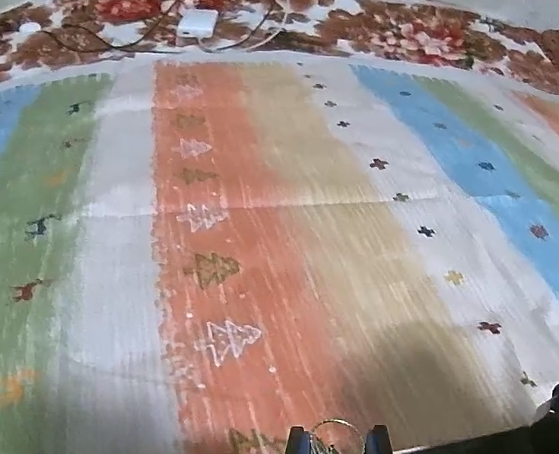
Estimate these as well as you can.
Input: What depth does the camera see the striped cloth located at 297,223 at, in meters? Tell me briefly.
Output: In camera coordinates, the striped cloth located at 297,223 has a depth of 0.402 meters.
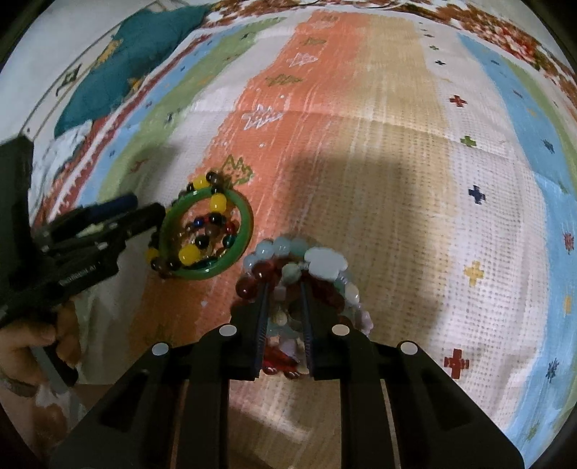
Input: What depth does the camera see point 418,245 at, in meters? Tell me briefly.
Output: In camera coordinates, point 418,245 has a depth of 0.118 meters.
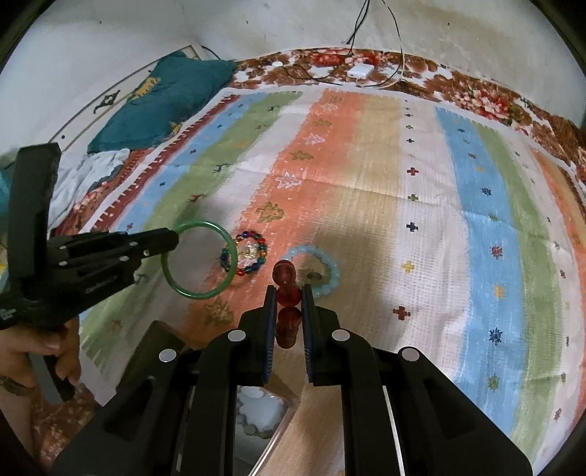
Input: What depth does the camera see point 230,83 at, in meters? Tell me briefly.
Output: In camera coordinates, point 230,83 has a depth of 0.712 meters.
